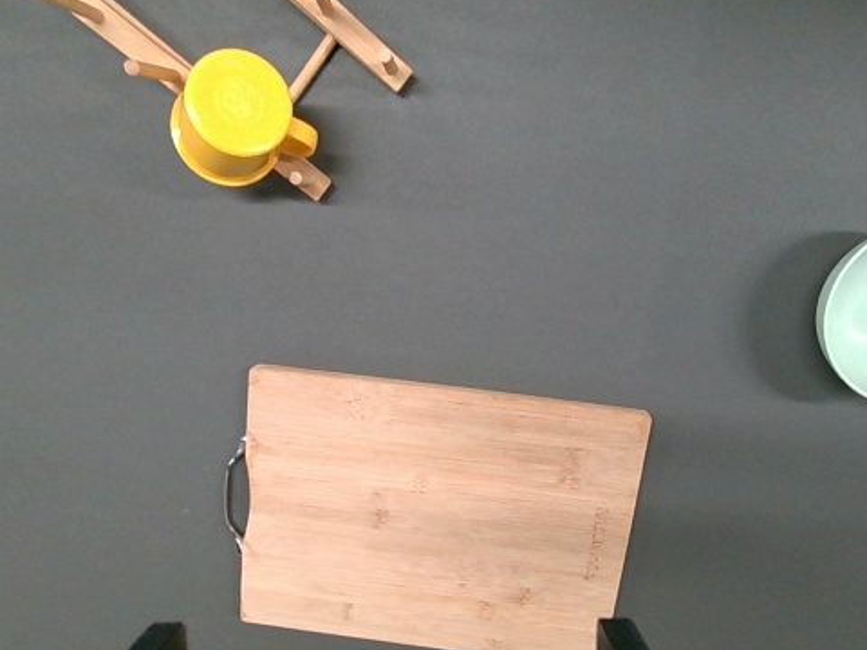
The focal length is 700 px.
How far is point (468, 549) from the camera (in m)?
0.60
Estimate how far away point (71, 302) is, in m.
0.59
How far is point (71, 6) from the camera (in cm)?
43.7
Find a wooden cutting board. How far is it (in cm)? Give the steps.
Position in the image: (427, 515)
Edge pixels: (250, 493), (628, 540)
Apparent size = √((628 - 250)² + (540 - 493)²) = 381 px
Physical size ≈ 32.7 cm
Distance = focal length · physical size / apparent size = 700 · 32.7 / 381 = 60.1 cm
